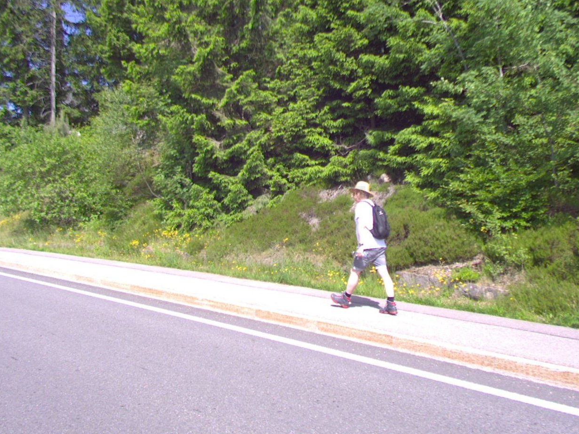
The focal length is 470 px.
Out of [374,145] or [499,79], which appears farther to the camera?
[374,145]

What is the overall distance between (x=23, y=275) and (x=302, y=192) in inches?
279

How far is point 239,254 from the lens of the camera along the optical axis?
11.8 meters

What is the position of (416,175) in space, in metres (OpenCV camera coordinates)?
(3.06, -0.98, 11.45)

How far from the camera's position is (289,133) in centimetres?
1346

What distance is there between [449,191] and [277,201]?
522cm

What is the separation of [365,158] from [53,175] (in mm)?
11368

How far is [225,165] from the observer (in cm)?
1460

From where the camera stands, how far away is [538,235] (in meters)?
7.73

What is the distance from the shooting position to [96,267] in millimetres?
11284

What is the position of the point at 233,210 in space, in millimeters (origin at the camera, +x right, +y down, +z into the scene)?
(-1762, -191, 14821)

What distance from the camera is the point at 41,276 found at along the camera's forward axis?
10182 millimetres

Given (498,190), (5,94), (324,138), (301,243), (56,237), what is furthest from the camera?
(5,94)

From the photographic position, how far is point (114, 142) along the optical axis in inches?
658

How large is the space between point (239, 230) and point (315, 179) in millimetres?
2673

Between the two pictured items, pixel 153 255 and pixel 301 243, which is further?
pixel 153 255

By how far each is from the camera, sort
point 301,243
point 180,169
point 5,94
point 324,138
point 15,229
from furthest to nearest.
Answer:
point 5,94 → point 15,229 → point 180,169 → point 324,138 → point 301,243

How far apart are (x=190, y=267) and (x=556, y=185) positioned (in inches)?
306

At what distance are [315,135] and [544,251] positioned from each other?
7.41 m

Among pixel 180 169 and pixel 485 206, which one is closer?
pixel 485 206

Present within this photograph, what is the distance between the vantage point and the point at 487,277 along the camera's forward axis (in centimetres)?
785

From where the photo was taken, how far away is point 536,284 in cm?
707

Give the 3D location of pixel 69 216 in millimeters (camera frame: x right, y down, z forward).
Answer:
(-8288, -38, 17616)
